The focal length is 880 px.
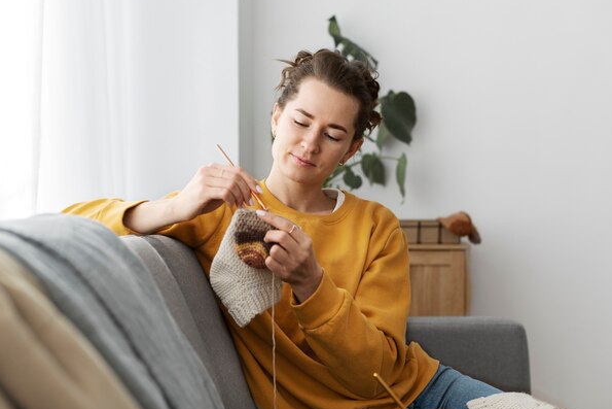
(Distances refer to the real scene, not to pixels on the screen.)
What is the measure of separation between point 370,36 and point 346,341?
96.5 inches

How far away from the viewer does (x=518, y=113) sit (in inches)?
146

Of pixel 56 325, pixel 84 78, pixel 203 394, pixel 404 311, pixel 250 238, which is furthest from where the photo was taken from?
pixel 84 78

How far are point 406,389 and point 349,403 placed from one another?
0.52 ft

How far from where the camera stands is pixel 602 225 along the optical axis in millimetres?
3665

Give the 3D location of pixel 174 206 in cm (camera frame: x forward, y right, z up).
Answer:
(156, -23, 0)

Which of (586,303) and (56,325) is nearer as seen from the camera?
(56,325)

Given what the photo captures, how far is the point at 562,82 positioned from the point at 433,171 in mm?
651

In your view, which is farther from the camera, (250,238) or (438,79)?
(438,79)

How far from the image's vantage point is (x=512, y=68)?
3731mm

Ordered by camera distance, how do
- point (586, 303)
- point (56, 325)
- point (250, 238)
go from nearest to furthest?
point (56, 325)
point (250, 238)
point (586, 303)

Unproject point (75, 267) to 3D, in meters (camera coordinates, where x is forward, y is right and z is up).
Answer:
(0.91, -0.24, -0.06)

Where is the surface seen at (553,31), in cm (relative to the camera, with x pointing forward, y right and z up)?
(371, 104, 73)

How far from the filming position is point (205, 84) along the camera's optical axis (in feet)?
11.0

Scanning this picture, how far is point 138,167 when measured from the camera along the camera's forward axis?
2958 mm

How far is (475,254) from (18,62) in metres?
2.34

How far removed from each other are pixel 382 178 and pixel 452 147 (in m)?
0.33

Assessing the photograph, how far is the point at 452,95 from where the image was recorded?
12.3ft

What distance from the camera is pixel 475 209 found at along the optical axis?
3741 millimetres

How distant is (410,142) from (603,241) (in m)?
0.90

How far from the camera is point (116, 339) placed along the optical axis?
2.89ft

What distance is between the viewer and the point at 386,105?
11.9ft

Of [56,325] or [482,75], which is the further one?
[482,75]
